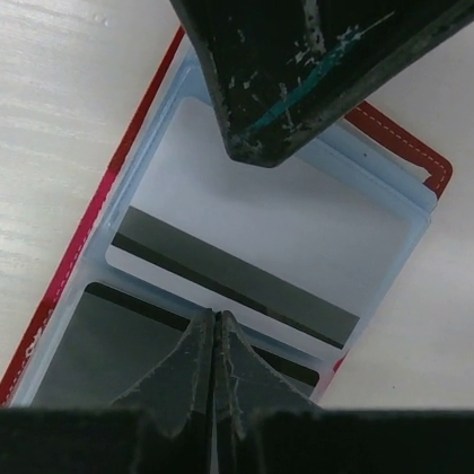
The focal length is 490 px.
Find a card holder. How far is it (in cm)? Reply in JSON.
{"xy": [279, 245], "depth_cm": 15.3}
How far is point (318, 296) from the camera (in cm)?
16.0
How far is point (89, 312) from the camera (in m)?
0.144
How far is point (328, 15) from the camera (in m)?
0.068
